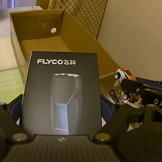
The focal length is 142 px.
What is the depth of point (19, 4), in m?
1.25
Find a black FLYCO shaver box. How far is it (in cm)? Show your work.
Position in the image: (61, 94)
Edges: (24, 93), (99, 96)
Size in pixels = √((99 − 24)² + (96 − 93)²) = 75 px
Physical size ≈ 7.5 cm
Distance from the camera = focal length × physical size / size in pixels = 142 × 7.5 / 75 = 14.2 cm
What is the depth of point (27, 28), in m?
0.51
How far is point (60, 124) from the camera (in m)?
0.12
